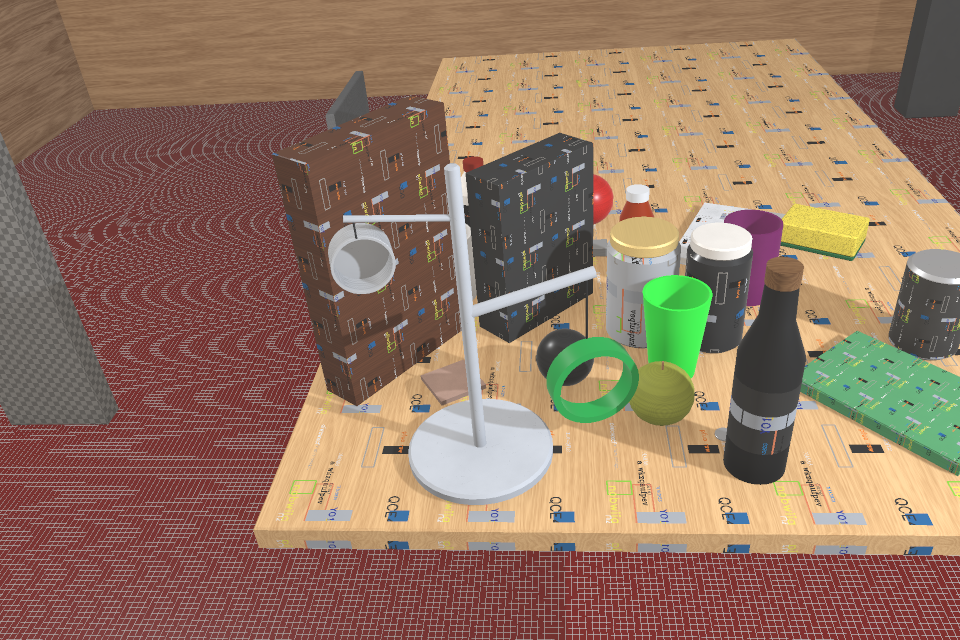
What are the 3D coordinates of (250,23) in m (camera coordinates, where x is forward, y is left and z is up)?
(4.396, 1.269, 1.639)

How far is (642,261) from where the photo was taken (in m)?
0.908

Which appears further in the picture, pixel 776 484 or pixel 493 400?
pixel 493 400

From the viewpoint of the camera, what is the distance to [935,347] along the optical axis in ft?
2.964

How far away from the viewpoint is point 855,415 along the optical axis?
2.759 ft

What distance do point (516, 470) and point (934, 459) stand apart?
0.412 m

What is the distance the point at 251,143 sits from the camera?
408.3cm

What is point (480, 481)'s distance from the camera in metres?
0.794

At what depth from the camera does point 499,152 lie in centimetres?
153.8

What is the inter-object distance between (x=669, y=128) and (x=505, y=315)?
775mm

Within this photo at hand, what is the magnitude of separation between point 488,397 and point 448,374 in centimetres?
6.2

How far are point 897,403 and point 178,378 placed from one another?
209.4cm

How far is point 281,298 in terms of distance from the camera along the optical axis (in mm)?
2776

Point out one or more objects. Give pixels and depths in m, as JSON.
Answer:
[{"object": "jar", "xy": [725, 278], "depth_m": 0.895}]

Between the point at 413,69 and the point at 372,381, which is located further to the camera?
the point at 413,69

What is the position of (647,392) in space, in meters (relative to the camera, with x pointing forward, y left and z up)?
(0.828, -0.174, -0.076)

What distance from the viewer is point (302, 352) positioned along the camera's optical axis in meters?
2.493
